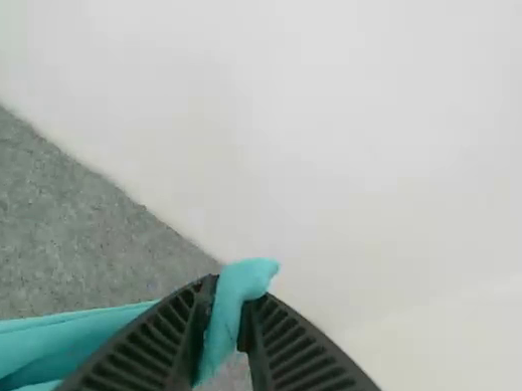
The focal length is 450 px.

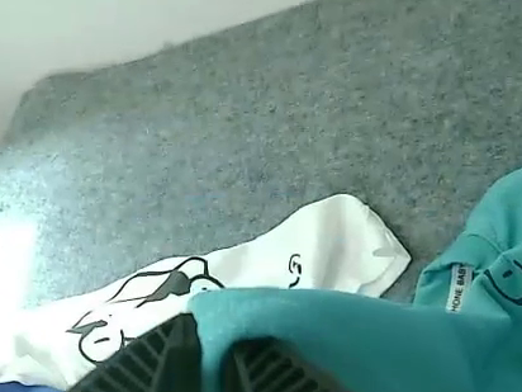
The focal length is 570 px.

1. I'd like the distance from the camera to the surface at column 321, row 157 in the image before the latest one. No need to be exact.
roughly 48 cm
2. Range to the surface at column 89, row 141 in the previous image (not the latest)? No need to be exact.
roughly 48 cm
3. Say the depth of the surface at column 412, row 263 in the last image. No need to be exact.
roughly 32 cm
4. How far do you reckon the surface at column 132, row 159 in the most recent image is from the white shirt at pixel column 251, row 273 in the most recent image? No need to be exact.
roughly 19 cm
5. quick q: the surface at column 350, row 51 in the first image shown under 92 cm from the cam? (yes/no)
yes
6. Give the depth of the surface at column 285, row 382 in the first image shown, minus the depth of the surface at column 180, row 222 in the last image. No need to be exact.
-32 cm
